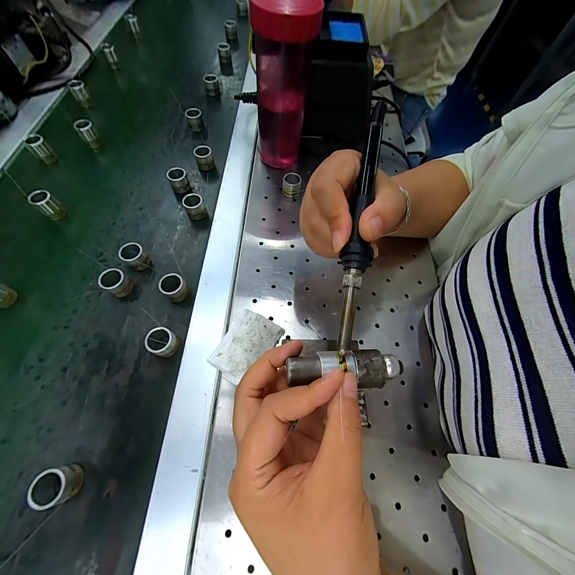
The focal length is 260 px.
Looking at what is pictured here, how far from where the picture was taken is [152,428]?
0.235 metres

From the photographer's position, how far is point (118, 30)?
1.927ft

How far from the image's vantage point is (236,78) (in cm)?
52.7

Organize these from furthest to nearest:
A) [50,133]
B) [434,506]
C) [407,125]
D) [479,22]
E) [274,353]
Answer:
[407,125], [479,22], [50,133], [434,506], [274,353]

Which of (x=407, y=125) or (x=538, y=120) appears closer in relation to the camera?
(x=538, y=120)

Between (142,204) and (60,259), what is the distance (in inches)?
4.52

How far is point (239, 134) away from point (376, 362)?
0.414m

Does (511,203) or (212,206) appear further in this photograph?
(212,206)

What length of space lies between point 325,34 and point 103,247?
395mm

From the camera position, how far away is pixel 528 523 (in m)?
0.122

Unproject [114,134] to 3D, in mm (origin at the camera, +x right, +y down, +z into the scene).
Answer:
(-282, -249, 423)

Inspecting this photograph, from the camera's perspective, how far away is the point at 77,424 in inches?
9.12

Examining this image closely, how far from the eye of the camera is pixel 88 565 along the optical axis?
0.192 meters

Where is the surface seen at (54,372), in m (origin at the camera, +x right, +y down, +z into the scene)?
(-0.225, 0.082, 0.249)

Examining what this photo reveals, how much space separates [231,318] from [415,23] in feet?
2.400

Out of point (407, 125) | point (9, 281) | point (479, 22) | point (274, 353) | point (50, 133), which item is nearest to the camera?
point (274, 353)

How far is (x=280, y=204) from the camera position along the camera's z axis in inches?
13.80

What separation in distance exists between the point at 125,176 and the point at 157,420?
1.091 ft

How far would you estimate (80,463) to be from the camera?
0.717 ft

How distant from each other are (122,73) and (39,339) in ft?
1.782

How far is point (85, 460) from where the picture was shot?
22.0cm

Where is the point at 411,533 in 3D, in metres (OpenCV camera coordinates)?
(0.102, 0.203, 0.209)

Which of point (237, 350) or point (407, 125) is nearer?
point (237, 350)
